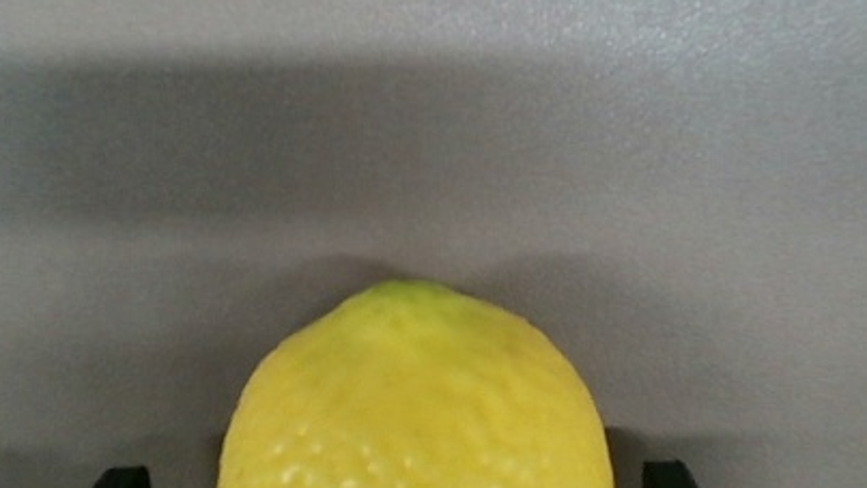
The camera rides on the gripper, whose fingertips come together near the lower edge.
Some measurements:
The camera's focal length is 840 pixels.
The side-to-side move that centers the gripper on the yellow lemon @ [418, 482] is 0.6 centimetres right.
